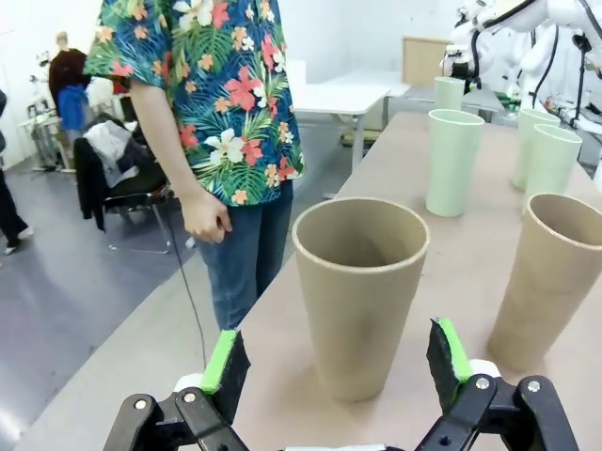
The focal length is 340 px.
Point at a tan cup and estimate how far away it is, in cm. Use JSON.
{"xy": [360, 246], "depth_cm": 25.6}
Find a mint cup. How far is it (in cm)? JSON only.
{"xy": [456, 131], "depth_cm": 43.1}
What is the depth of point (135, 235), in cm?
224.1
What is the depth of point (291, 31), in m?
2.20
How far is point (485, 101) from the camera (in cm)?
186.7
